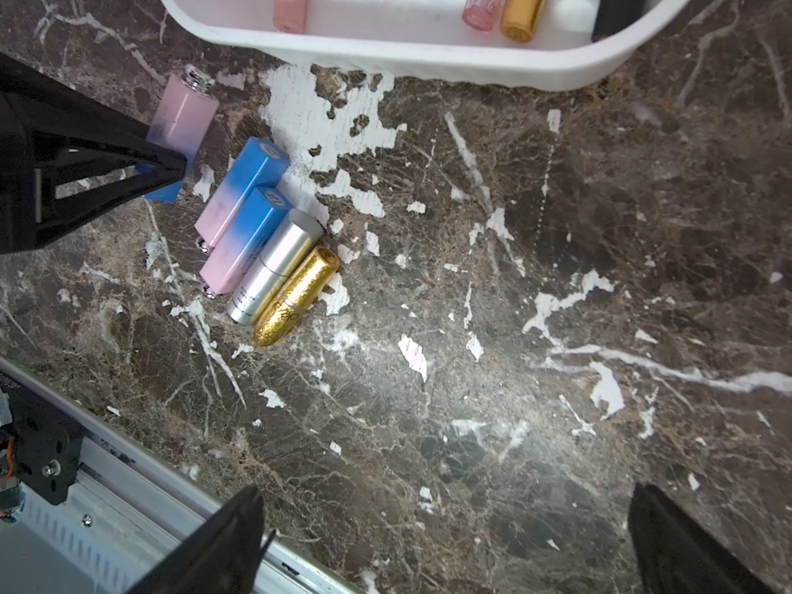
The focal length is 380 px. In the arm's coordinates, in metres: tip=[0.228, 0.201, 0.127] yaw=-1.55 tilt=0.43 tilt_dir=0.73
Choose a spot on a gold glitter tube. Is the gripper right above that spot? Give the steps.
Gold glitter tube: at (296, 297)
Where the gripper would land: (512, 321)
Offset right in the picture ≈ -0.128 m
Offset up in the picture ≈ 0.007 m
Picture right, in the arm's axes = (cos(yaw), sin(yaw)) = (cos(-1.55), sin(-1.55)) = (0.021, -1.000)
Picture up, in the arm's axes = (-sin(yaw), cos(yaw)) = (1.000, 0.021)
Move = offset right × picture right + offset up × picture up = -0.128 × (0.021, -1.000) + 0.007 × (1.000, 0.021) = (0.004, 0.128) m
Target = tip + move = (0.228, 0.201) + (0.004, 0.128) = (0.232, 0.329) m
Distance to move = √(0.004² + 0.128²) = 0.128 m
Lined up (within 0.02 m)? 0.128 ≥ 0.02, so no
